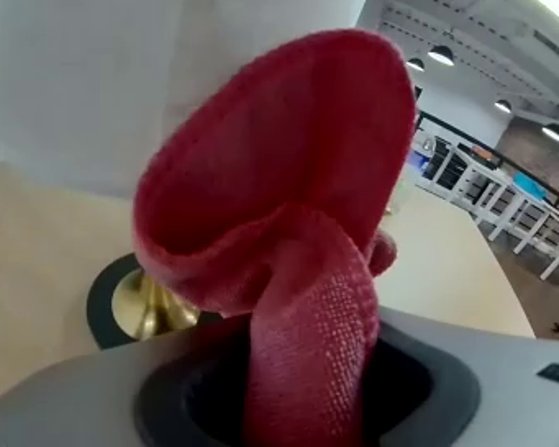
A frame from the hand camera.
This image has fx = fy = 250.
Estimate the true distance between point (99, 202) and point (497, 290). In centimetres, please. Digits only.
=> 77.9
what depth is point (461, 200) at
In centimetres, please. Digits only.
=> 335.3
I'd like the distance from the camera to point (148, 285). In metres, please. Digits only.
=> 0.198
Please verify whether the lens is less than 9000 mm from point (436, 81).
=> yes
